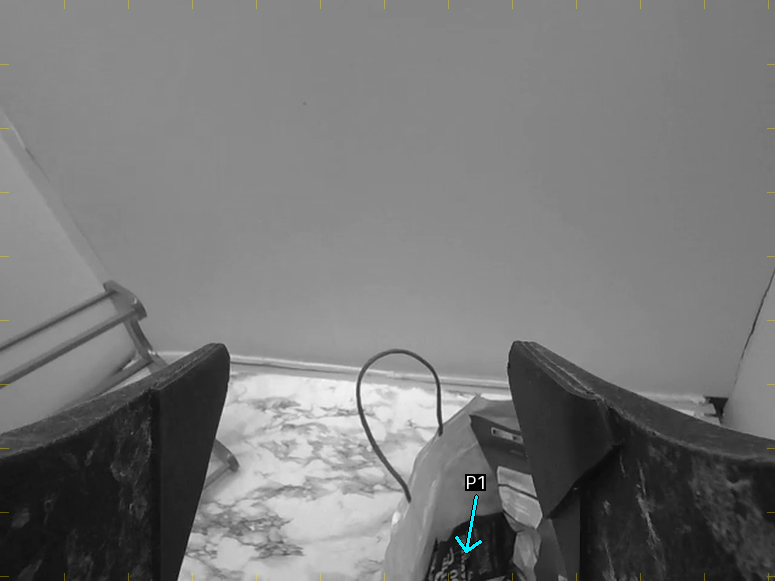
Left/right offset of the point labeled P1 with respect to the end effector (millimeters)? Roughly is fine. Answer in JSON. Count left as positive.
{"left_mm": -88}
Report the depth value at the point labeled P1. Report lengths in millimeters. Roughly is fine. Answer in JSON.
{"value_mm": 496}
